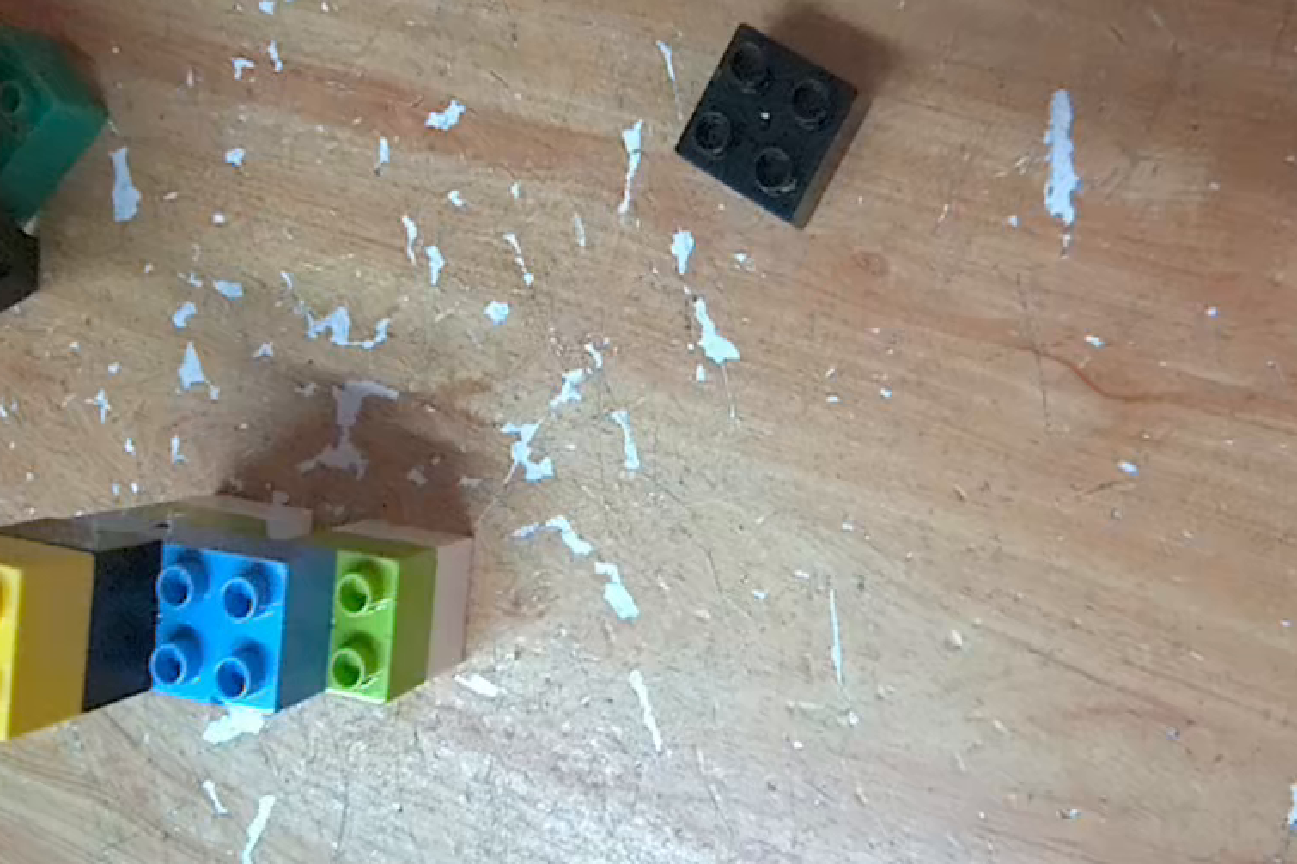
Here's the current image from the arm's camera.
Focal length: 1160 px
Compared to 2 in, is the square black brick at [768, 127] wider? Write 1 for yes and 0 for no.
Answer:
0
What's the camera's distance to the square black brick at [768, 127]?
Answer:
Around 0.260 m.
